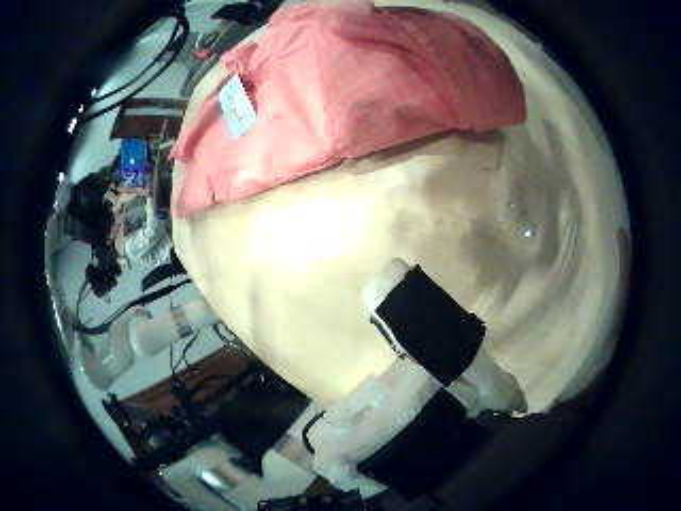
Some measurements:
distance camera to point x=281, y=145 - 12 centimetres
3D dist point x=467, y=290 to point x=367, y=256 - 8 centimetres
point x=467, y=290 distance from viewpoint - 9 centimetres
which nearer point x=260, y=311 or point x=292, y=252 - Point x=292, y=252
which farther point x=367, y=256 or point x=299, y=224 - Point x=299, y=224
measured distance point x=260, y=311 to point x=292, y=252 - 13 centimetres
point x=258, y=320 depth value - 24 centimetres
